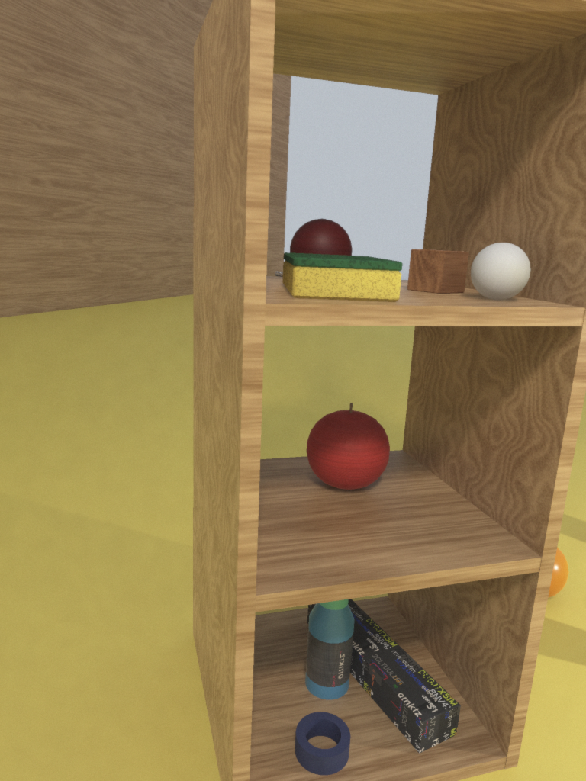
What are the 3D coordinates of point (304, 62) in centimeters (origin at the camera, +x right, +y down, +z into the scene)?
(1.0, -28.8, 50.5)

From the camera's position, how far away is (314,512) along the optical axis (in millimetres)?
524

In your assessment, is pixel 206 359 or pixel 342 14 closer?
pixel 342 14

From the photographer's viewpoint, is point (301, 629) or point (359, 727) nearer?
point (359, 727)

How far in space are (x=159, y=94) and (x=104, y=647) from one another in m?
3.88

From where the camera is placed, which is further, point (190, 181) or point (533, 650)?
point (190, 181)

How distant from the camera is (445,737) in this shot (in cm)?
52.9

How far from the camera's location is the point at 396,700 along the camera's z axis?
1.767ft

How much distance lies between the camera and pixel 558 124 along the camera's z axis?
0.43 m

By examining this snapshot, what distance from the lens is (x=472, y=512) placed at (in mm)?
538

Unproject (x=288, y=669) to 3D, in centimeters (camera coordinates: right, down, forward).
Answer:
(-0.4, 29.6, 60.9)

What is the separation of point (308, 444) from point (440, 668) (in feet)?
0.96

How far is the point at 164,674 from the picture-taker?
2.007ft

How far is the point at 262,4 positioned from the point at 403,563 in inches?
15.01

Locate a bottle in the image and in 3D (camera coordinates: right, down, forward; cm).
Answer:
(330, 649), at (3.6, 25.1, 55.6)

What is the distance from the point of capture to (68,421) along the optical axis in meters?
1.40

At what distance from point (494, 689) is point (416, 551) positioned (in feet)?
0.59

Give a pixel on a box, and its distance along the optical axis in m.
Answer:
[400, 685], 0.547 m

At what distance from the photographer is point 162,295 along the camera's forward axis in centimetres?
408.7
